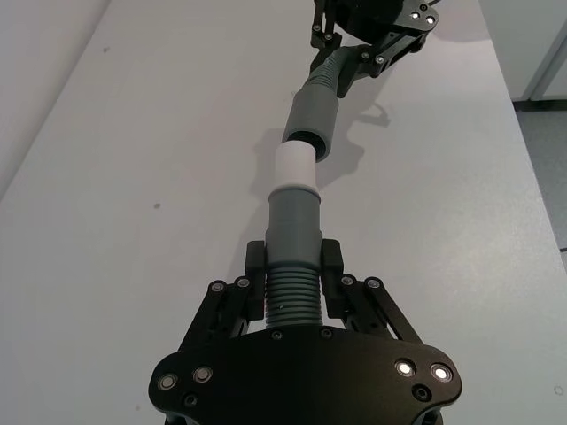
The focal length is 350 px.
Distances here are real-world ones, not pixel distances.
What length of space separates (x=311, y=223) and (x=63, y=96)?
1.327ft

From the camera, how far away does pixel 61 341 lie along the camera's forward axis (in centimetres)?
26.1

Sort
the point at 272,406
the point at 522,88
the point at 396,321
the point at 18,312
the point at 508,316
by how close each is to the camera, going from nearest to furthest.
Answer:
the point at 272,406, the point at 396,321, the point at 508,316, the point at 18,312, the point at 522,88

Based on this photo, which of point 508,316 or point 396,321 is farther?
point 508,316

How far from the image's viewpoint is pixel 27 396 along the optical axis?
24.4 centimetres

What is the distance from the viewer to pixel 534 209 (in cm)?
26.5

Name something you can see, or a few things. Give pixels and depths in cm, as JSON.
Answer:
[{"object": "short hose", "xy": [293, 266], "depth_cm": 15.4}]

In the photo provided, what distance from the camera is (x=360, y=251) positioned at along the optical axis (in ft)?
0.869

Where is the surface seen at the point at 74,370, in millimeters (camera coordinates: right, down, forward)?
(-151, 117, 248)

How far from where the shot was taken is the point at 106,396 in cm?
23.6

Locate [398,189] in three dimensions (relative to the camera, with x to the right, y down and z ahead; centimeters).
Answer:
(9.4, -1.5, 28.9)

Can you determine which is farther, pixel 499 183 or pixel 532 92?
pixel 532 92

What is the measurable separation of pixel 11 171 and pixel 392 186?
391mm

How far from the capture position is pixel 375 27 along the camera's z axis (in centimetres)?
24.1

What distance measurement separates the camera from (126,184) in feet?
1.092

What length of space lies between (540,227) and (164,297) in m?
0.289

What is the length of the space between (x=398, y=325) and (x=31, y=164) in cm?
40.0

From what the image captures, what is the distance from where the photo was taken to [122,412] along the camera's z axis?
9.04 inches
